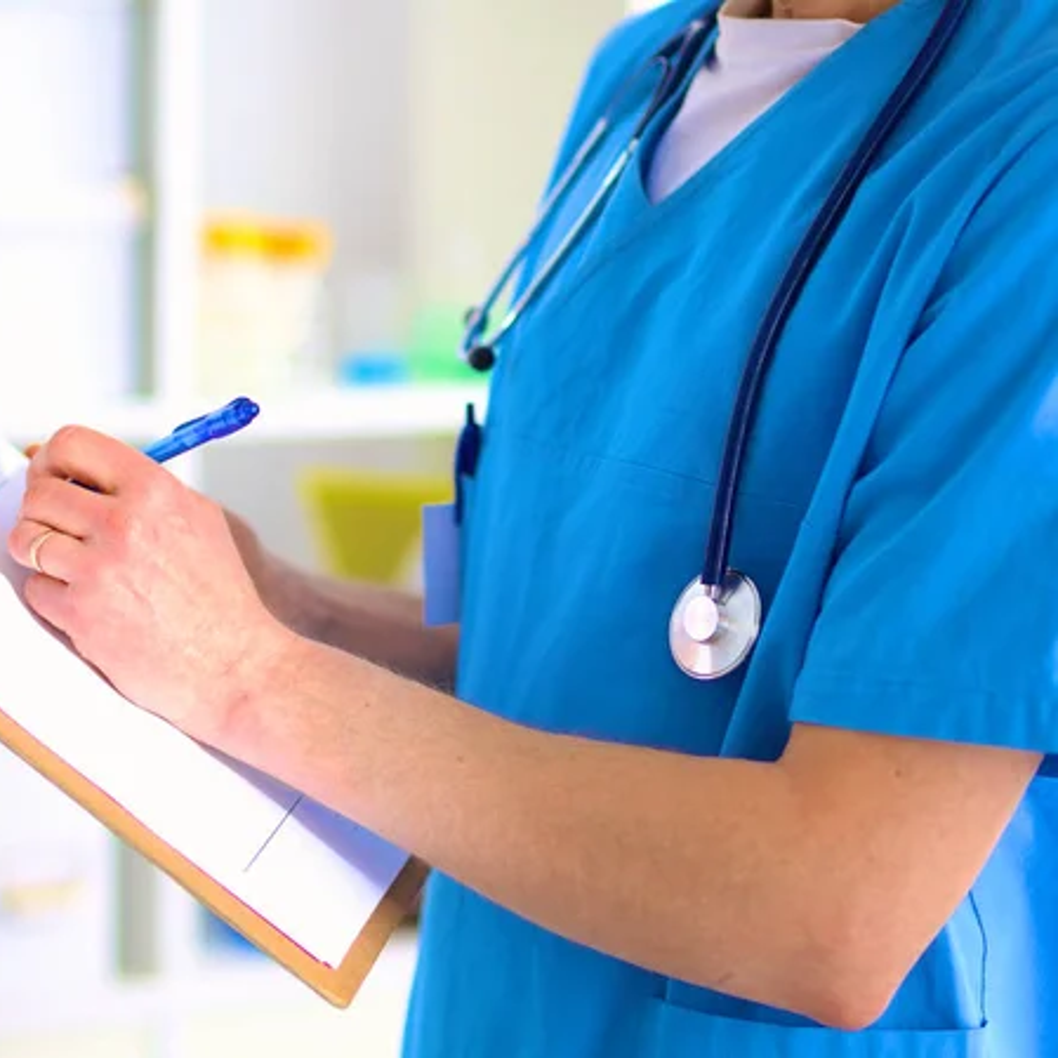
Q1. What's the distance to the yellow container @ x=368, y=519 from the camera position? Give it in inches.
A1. I'd estimate 86 inches.

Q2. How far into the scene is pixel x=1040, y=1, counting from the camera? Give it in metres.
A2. Close to 0.97 metres.

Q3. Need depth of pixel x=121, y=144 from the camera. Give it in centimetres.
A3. Estimated at 191 centimetres.

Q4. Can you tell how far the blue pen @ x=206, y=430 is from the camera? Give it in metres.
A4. About 1.04 metres from the camera.

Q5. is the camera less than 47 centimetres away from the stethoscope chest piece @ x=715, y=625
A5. nope

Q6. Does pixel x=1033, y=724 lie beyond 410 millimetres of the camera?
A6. yep

